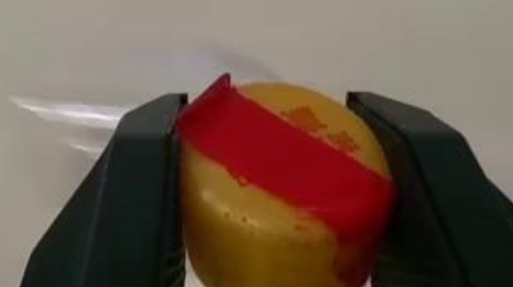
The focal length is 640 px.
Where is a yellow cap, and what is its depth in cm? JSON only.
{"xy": [278, 207], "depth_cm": 7.0}
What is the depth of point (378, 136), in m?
0.082
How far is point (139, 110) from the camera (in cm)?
8.9
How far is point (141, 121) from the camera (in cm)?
8.3
